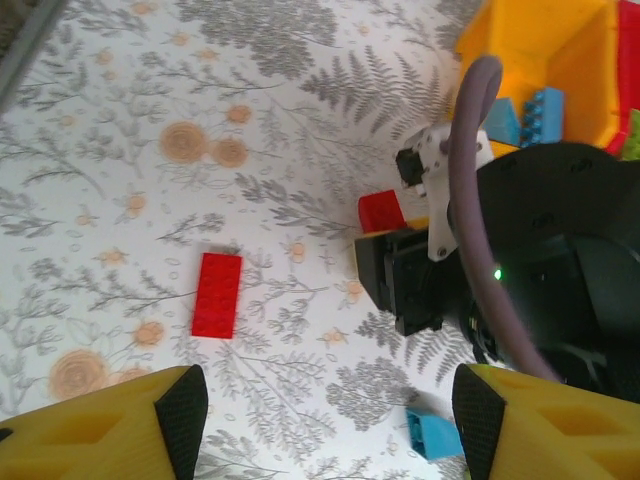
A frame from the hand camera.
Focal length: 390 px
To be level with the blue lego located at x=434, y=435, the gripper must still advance 12 cm.
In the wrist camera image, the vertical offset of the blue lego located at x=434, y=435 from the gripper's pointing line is 18 cm down.
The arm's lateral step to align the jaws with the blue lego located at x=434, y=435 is 8 cm to the right.
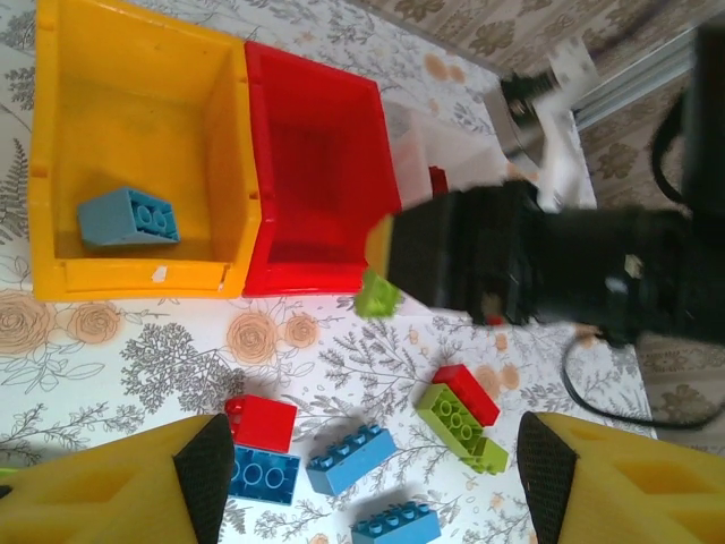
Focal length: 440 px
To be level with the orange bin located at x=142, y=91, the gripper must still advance 29 cm.
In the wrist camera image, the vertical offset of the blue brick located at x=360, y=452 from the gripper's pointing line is 19 cm down.
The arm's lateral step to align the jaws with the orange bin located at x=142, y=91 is 17 cm to the left.
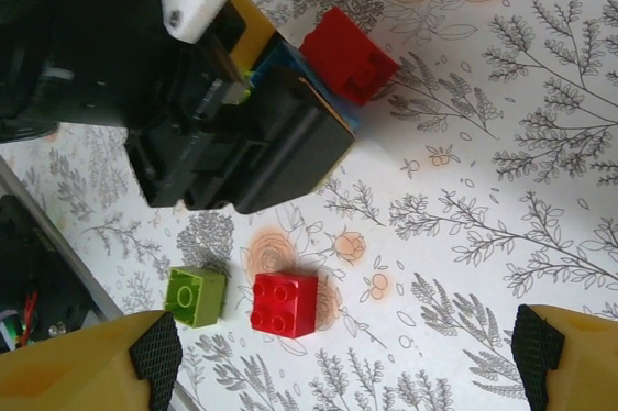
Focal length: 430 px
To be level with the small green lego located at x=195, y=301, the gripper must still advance 14 cm.
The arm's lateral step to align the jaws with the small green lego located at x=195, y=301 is 9 cm to the left.
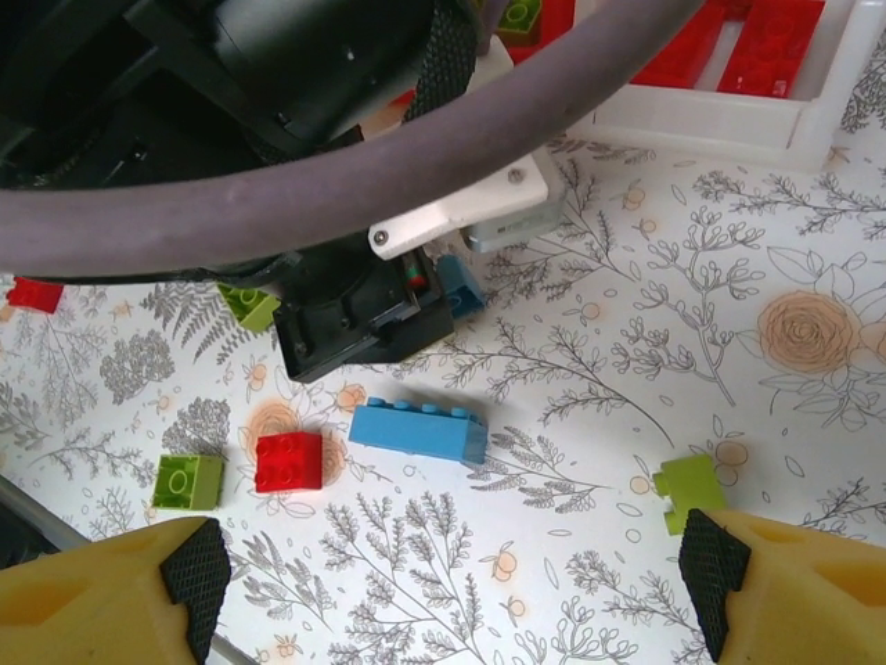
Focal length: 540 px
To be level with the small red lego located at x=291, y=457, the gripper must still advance 17 cm.
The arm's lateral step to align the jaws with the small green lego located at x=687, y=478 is 10 cm to the right.
